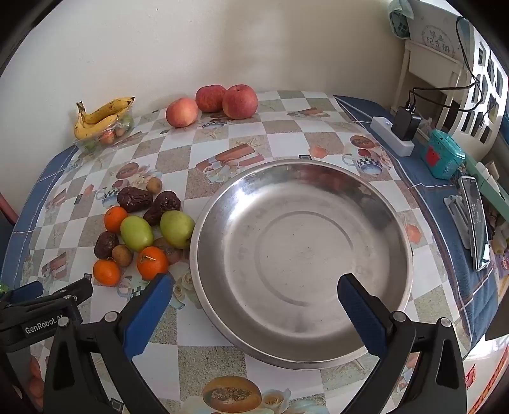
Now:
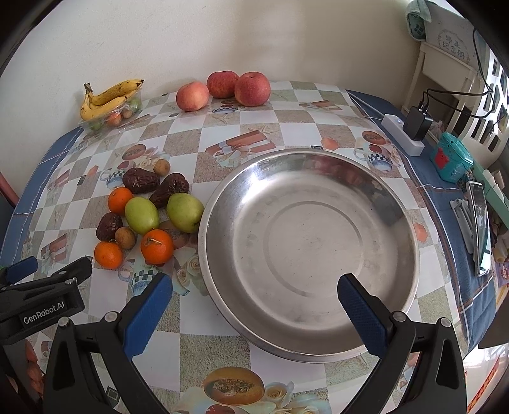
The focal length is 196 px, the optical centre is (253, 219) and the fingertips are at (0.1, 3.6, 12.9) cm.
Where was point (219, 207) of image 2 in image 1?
[209, 223]
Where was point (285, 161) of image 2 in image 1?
[272, 174]
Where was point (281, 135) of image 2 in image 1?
[269, 147]
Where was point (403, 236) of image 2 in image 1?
[394, 240]
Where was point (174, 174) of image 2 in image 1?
[165, 192]
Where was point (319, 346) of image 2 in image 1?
[314, 353]
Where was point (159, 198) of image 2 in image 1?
[153, 216]
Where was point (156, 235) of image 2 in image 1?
[151, 252]
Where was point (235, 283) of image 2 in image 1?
[228, 296]
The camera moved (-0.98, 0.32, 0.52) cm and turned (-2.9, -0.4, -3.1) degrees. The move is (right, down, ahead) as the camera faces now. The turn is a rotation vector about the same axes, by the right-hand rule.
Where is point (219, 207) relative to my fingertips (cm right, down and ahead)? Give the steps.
Same point in image 1: (209, 223)
Lens distortion: small
With the camera's turn undone = (209, 223) rotated by (2.9, 0.4, 3.1) degrees = (211, 211)
Parallax in x = 211 - 219 = -8 px, too small to triangulate
Depth ≈ 19.6 cm
Right of the camera = (x - centre x) * depth / focal length = (219 - 253) * 19.6 / 196 = -3.4 cm
Down from the camera = (y - centre y) * depth / focal length = (207 - 219) * 19.6 / 196 = -1.2 cm
From the fingertips = (right, down, depth) - fingertips = (-3.4, -1.2, 19.6) - (0.1, 3.6, 12.9) = (-3.5, -4.8, 6.7) cm
Between the fingers? no
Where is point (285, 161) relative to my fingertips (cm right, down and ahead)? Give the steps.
Same point in image 1: (272, 174)
Lens distortion: small
With the camera's turn undone = (272, 174) rotated by (2.9, 0.4, 3.1) degrees = (276, 165)
Parallax in x = 276 - 285 = -9 px, too small to triangulate
Depth ≈ 22.8 cm
Right of the camera ≈ 3.9 cm
Down from the camera ≈ -7.0 cm
From the fingertips = (right, down, depth) - fingertips = (3.9, -7.0, 22.8) - (0.1, 3.6, 12.9) = (3.8, -10.6, 9.9) cm
Between the fingers? no
